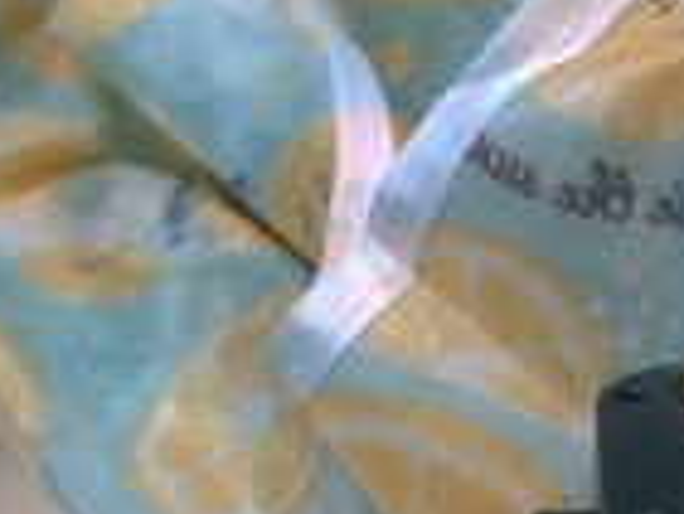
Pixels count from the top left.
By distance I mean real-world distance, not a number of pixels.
The distance from the spot at <521, 273> to the spot at <419, 477> is 29 millimetres.
As far as I can tell, the spot at <468, 341> is 132 millimetres from the camera.
The depth at the spot at <419, 477> is 132 millimetres.
Depth comparison of the spot at <667, 240> and the spot at <405, 453>: the farther is the spot at <405, 453>.
The z-distance from the camera to the spot at <138, 506> is 201 millimetres.
